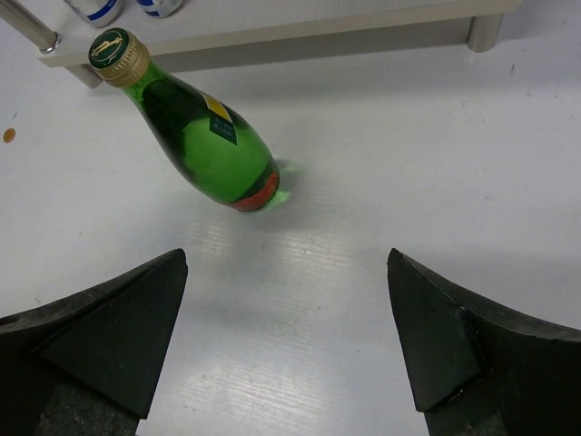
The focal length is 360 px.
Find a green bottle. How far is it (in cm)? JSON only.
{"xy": [216, 150], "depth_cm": 24.3}
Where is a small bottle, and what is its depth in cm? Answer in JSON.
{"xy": [160, 13], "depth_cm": 35.6}
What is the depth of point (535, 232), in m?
0.26
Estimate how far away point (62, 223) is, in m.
0.41
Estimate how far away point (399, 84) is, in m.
0.33
